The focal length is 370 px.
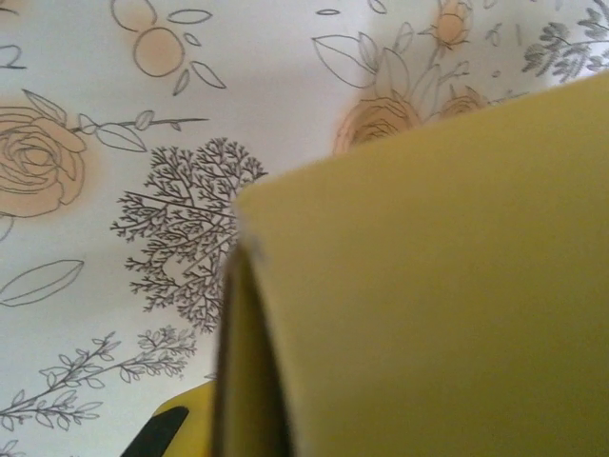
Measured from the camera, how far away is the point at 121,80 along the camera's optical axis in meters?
0.093

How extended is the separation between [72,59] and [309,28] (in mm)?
65

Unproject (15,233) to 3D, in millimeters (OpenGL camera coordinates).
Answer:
(-72, -1, -90)

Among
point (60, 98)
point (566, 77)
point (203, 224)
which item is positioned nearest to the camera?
point (60, 98)

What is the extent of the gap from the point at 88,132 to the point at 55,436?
87mm

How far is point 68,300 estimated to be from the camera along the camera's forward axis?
0.324ft

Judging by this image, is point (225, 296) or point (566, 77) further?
point (566, 77)

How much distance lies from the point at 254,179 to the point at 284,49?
40 millimetres

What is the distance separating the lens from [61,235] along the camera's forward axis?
0.095m

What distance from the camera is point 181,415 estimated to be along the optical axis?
6.1 cm

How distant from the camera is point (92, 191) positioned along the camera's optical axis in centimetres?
9.6

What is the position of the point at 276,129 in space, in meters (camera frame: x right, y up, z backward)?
(-0.010, 0.031, -0.114)

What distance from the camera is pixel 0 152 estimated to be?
0.279 feet

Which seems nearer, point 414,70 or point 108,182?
point 108,182

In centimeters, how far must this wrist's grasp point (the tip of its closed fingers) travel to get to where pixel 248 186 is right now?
5.5

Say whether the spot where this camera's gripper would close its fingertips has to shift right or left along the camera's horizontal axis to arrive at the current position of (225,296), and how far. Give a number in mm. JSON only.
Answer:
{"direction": "left", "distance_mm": 28}

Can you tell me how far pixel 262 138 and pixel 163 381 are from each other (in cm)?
8.2

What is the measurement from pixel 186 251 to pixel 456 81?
0.389 feet

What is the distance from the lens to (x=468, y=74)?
14.5 cm

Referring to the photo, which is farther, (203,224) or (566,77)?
(566,77)

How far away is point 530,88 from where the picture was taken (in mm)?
164

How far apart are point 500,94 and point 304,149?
0.095 metres

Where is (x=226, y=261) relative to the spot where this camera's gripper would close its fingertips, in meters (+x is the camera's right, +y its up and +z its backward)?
(-0.027, 0.024, -0.023)

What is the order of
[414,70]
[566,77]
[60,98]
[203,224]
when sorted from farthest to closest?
[566,77] → [414,70] → [203,224] → [60,98]

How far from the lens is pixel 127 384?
112mm

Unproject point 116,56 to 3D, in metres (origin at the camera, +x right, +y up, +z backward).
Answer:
(-0.047, 0.043, -0.091)

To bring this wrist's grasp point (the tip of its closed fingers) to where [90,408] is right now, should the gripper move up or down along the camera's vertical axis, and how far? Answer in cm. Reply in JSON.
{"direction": "down", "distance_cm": 1.9}
